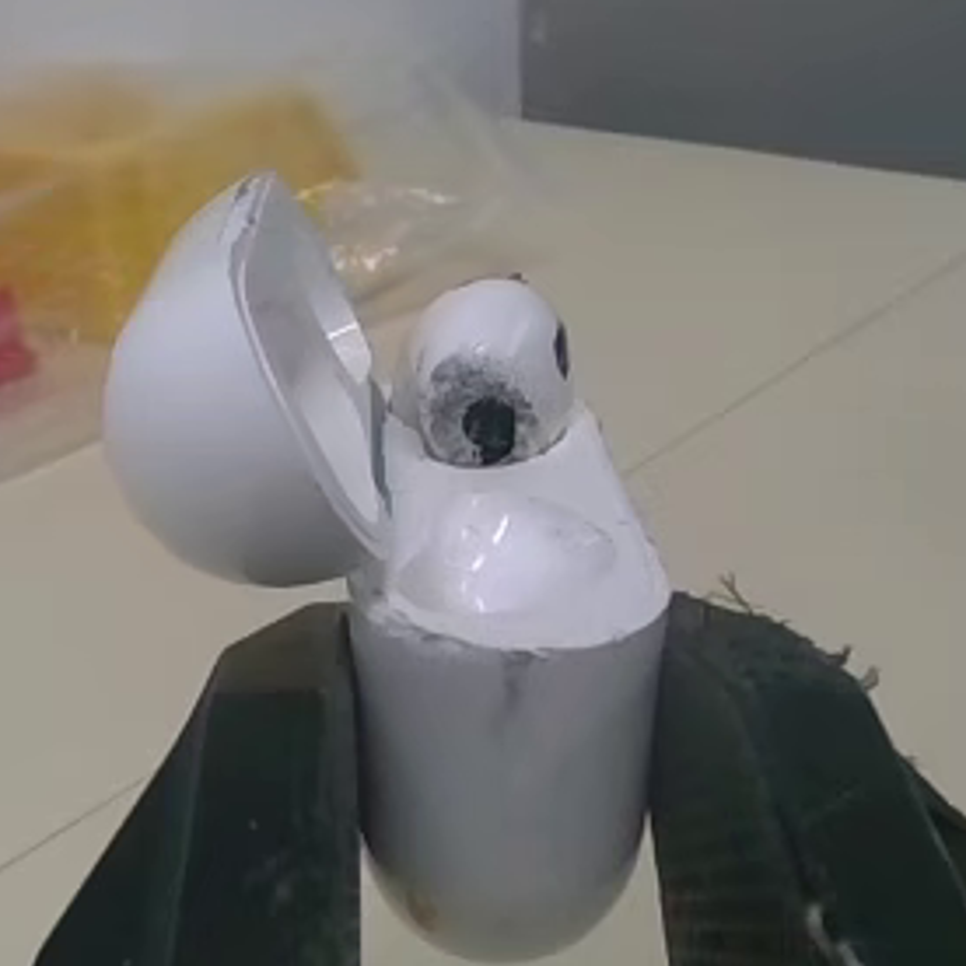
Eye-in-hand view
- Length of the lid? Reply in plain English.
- The object referred to as the lid is roughly 2.4 cm long.
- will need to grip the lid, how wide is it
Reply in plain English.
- The estimated width of the lid is 1.6 cm.
